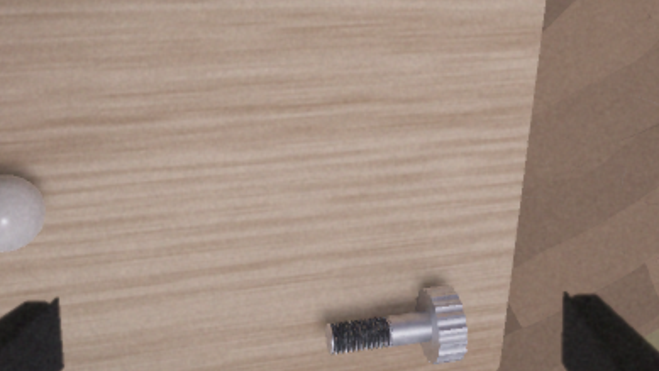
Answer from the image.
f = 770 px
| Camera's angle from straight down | 31° |
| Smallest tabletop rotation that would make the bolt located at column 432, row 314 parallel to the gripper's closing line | 3° |
